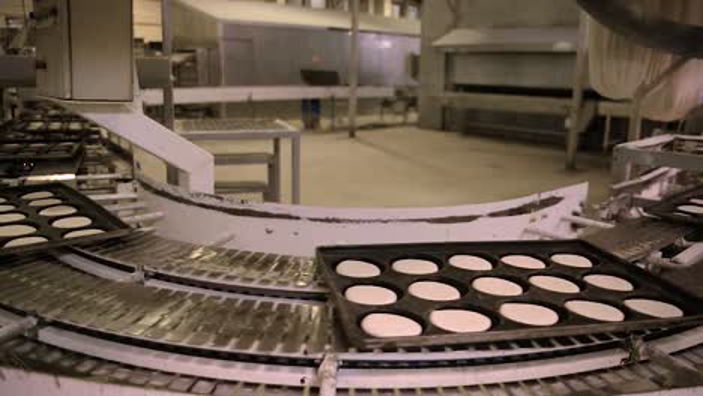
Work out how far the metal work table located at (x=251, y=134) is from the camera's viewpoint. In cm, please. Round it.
Around 418 centimetres.
